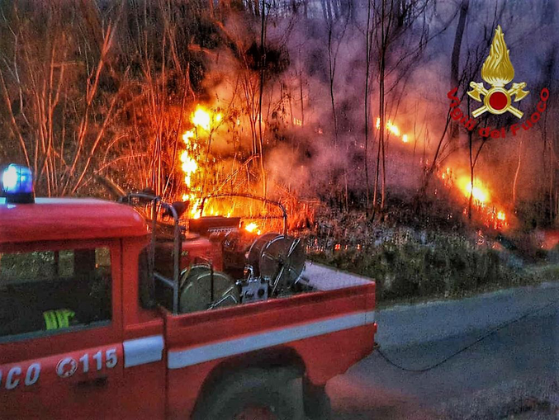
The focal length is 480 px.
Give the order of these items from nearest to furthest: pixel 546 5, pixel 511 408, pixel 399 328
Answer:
pixel 511 408
pixel 399 328
pixel 546 5

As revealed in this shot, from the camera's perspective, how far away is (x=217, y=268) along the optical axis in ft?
12.7

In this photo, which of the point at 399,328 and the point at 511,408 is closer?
the point at 511,408

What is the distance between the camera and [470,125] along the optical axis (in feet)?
34.6

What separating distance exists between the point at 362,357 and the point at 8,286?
232 cm

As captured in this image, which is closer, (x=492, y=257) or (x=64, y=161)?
(x=64, y=161)

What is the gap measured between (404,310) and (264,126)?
13.4ft

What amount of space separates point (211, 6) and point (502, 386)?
6.84 metres

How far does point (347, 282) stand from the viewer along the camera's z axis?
362 cm

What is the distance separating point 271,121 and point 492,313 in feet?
16.1

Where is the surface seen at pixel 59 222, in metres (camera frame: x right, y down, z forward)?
(-1.05, 0.06, 2.29)

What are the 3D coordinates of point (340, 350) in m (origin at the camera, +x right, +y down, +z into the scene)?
(0.41, 0.95, 3.27)

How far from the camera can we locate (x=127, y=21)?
728 centimetres

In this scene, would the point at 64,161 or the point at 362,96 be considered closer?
the point at 64,161

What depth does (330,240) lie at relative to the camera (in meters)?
8.34

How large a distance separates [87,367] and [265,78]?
698cm

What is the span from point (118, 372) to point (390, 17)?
8.97m

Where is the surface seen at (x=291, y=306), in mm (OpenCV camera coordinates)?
(77, 604, 3006)

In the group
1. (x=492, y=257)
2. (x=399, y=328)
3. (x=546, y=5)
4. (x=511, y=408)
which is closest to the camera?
(x=511, y=408)

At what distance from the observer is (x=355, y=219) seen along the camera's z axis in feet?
30.4

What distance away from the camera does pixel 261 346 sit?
289 centimetres

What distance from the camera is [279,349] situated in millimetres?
2986

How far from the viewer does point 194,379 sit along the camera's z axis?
2.67 meters
